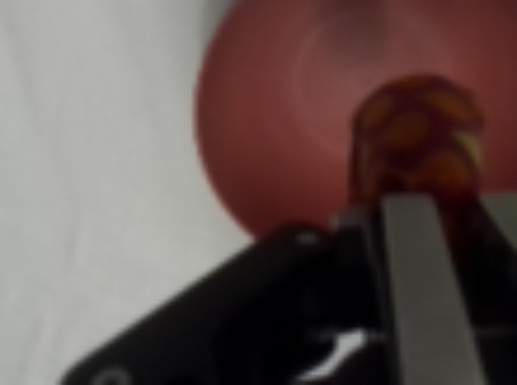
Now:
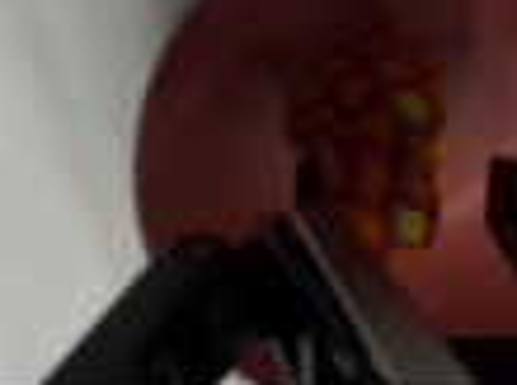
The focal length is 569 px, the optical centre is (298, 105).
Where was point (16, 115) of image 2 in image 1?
[107, 67]
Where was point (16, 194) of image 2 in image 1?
[102, 122]
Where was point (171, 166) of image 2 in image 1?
[214, 100]
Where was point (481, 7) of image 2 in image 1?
[419, 8]
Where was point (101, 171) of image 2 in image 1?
[160, 108]
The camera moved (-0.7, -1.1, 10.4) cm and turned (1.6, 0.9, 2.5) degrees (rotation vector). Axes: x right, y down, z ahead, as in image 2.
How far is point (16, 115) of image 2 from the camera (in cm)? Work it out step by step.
Match in image 1: (107, 67)
Lens distortion: small
Without the rotation = (107, 67) rotated by (-1.6, -0.9, -2.5) degrees = (96, 91)
Parallax in x = 96 - 16 = 80 px
Pixels from centre = 96 - 298 = -202 px
Depth = (focal length * move right - pixels from centre * move ahead) / parallax = (569 * (-0.7) - (-202) * 10.4) / 80 = (-398.3 - (-2100.8)) / 80 = 1702.5 / 80 = 21.3 cm
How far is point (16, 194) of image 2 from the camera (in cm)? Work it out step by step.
Match in image 1: (102, 122)
Lens distortion: small
Without the rotation = (102, 122) rotated by (-1.6, -0.9, -2.5) degrees = (93, 147)
Parallax in x = 93 - 16 = 77 px
Pixels from centre = 93 - 298 = -205 px
Depth = (focal length * move right - pixels from centre * move ahead) / parallax = (569 * (-0.7) - (-205) * 10.4) / 77 = (-398.3 - (-2132)) / 77 = 1733.7 / 77 = 22.5 cm
